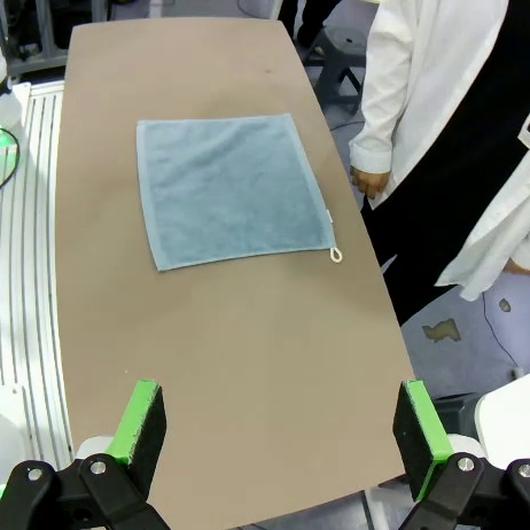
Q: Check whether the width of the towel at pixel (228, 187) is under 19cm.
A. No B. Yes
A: A
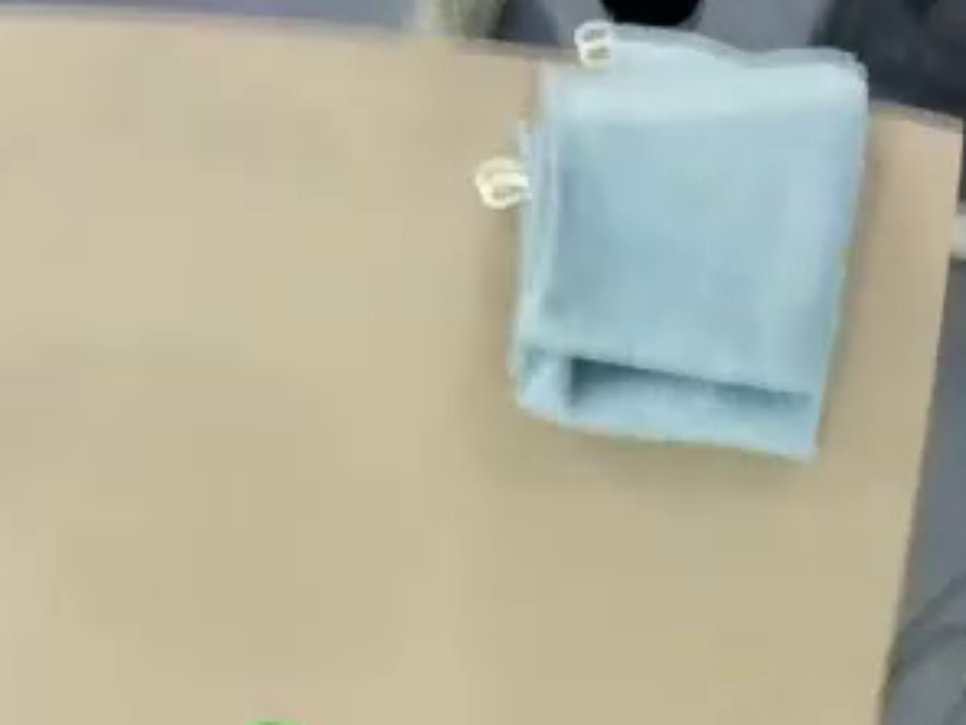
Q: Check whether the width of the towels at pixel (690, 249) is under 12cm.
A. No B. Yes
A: A
